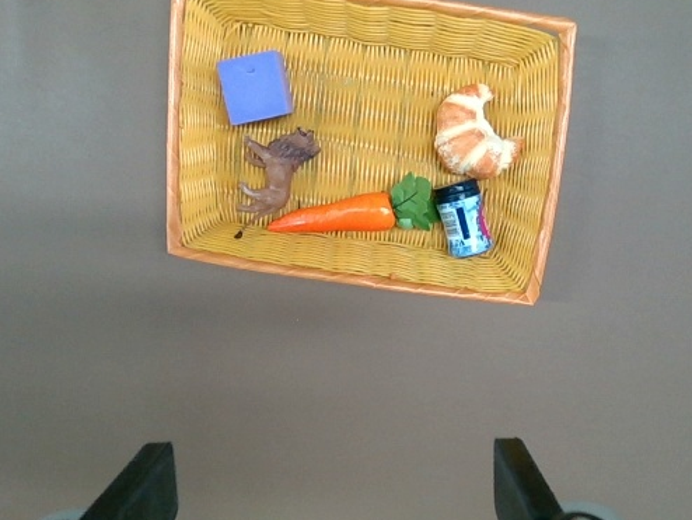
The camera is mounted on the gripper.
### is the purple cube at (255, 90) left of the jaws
Yes.

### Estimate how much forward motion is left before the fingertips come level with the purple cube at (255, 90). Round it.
40 centimeters.

